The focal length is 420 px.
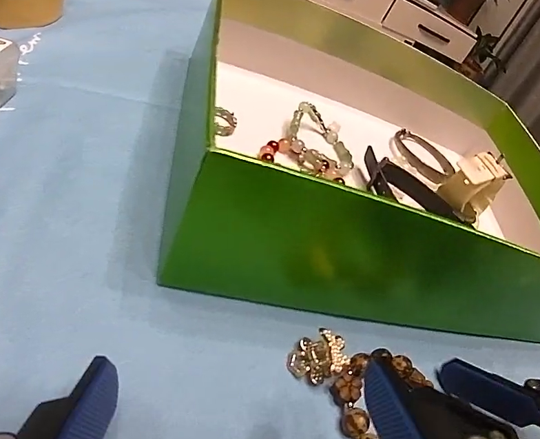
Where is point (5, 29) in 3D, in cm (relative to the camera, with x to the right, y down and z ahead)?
(-18.9, -14.4, 24.3)

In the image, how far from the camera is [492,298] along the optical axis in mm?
192

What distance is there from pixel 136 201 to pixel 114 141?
4.3 centimetres

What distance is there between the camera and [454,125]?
1.177 ft

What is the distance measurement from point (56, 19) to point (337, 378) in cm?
31.2

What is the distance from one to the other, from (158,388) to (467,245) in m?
0.130

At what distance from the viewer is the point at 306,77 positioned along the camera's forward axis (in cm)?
31.9

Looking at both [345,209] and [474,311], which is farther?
[474,311]

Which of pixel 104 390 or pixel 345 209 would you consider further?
pixel 345 209

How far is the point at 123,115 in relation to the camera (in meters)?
0.226

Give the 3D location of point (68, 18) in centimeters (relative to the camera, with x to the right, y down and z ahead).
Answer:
(-15.4, -16.2, 27.9)

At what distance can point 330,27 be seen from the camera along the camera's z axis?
28.8cm

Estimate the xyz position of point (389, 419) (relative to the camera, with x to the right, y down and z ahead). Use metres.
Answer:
(0.031, 0.049, 0.094)

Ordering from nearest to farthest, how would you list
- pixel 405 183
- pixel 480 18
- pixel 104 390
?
1. pixel 104 390
2. pixel 405 183
3. pixel 480 18

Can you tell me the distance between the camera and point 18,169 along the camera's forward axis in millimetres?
173

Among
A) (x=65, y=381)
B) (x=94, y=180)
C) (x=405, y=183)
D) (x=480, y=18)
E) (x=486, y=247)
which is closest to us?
(x=65, y=381)

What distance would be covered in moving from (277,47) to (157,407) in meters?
0.259

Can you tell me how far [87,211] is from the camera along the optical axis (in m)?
0.175

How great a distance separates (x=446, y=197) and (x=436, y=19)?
2.073 meters

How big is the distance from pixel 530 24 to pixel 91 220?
3.014 meters

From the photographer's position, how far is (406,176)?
26.4 cm

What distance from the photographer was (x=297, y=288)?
173 millimetres

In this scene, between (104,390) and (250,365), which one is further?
(250,365)
